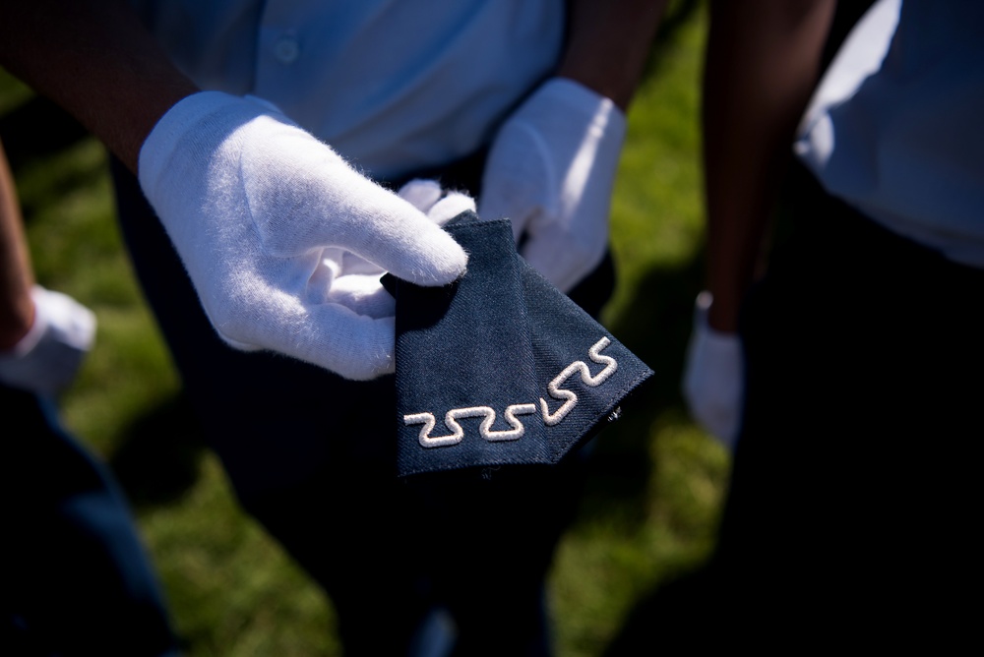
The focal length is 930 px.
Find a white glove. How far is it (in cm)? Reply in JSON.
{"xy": [284, 233], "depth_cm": 42.2}
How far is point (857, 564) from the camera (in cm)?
57.3
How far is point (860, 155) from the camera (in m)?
0.521
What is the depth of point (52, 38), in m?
0.479
